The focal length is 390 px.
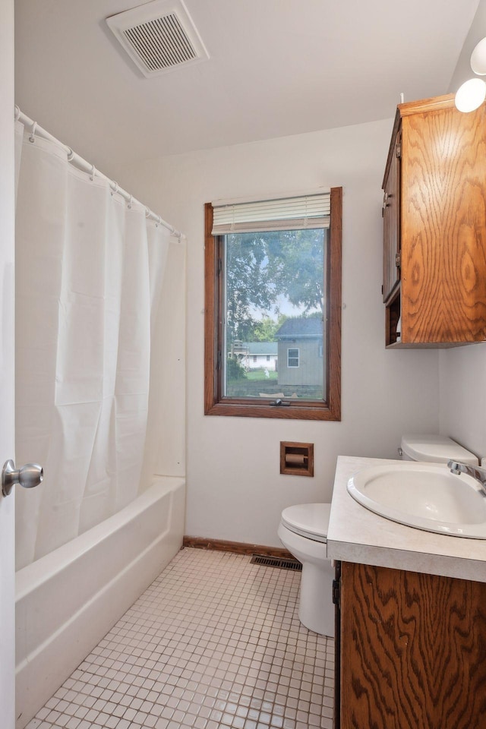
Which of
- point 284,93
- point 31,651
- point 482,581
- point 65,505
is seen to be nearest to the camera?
point 482,581

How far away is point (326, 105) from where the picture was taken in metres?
1.95

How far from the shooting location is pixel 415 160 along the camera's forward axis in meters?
1.29

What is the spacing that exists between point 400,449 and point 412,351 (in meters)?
0.51

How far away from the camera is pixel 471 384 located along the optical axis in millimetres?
1501

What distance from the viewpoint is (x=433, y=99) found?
127 centimetres

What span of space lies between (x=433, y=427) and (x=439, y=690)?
1400 millimetres

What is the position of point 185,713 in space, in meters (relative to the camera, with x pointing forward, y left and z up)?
(1.26, 0.18, -1.12)

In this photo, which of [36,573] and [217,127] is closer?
[36,573]

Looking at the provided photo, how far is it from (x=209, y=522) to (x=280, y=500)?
47cm

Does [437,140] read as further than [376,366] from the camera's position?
No

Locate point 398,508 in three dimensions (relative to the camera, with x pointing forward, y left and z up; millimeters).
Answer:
(1271, -503, -466)

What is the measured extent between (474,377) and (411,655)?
0.99 m

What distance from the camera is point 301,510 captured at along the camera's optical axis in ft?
6.06

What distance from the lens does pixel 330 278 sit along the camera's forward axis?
85.9 inches

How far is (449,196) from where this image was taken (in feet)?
4.09

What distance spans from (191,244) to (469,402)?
1.74m

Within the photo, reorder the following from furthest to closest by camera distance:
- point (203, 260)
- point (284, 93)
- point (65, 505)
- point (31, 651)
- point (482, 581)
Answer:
1. point (203, 260)
2. point (284, 93)
3. point (65, 505)
4. point (31, 651)
5. point (482, 581)

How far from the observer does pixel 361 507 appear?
104cm

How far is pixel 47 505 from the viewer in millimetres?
1433

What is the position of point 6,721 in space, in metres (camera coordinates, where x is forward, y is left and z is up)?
(0.83, 0.50, -0.76)

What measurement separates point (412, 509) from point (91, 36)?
2.09m

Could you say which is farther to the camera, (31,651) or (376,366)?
(376,366)
